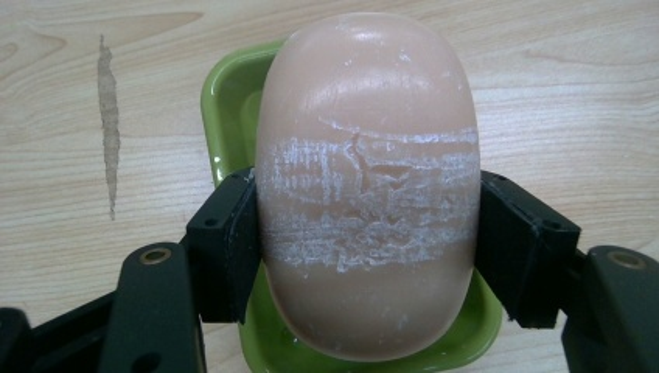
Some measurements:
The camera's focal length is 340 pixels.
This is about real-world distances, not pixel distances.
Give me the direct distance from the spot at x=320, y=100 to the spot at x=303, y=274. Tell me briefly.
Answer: 3.6 centimeters
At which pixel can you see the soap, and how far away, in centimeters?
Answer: x=367, y=187, 6.6 centimeters
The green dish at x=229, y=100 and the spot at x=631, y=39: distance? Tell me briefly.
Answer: Straight line: 18.8 centimeters.
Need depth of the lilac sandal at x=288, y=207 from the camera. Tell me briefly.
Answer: I can't spot any lilac sandal.
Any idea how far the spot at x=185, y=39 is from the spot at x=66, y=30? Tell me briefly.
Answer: Roughly 6.6 centimeters in a straight line.
